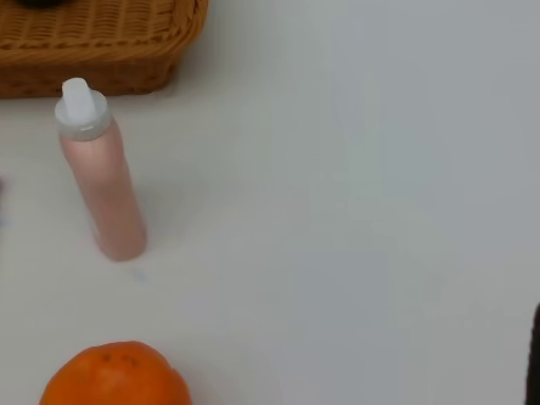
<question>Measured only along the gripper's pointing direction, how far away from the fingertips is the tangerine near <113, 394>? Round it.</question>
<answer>roughly 17 centimetres</answer>
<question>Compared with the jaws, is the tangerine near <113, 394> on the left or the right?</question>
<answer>left</answer>
